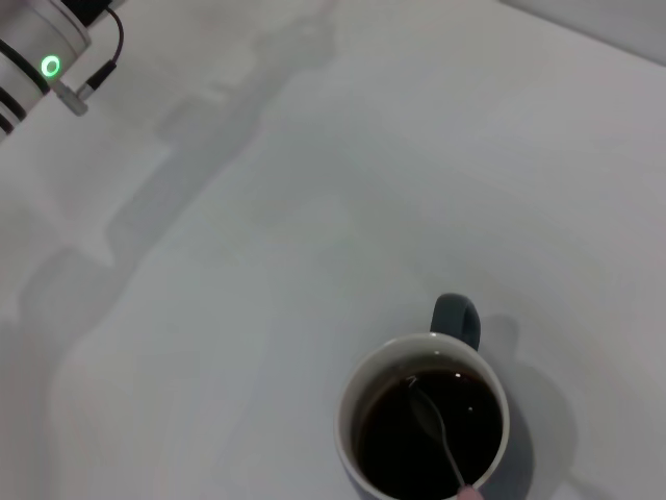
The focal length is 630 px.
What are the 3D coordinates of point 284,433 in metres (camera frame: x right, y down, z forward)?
(-0.034, 0.111, 0.384)

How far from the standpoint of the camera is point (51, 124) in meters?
0.613

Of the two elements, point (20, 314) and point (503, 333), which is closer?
point (503, 333)

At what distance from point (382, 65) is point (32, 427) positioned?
380 mm

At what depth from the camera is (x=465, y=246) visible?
0.414 meters

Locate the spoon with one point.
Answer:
(438, 439)

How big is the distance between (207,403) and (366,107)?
10.11 inches

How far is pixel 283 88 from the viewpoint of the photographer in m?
0.545

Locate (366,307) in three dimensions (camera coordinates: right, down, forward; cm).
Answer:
(1.7, 3.7, 41.1)

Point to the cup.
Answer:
(416,458)

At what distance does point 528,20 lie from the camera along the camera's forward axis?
50.2cm

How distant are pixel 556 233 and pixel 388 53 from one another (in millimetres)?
223

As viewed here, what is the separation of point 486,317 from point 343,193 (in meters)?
0.145

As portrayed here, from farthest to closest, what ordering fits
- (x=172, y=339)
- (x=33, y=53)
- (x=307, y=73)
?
(x=307, y=73)
(x=172, y=339)
(x=33, y=53)

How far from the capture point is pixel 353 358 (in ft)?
1.298

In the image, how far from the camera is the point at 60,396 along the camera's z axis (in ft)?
1.463

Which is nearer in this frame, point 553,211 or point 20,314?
point 553,211

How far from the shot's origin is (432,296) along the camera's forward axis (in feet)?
1.320

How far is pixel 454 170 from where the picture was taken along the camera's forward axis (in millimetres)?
448
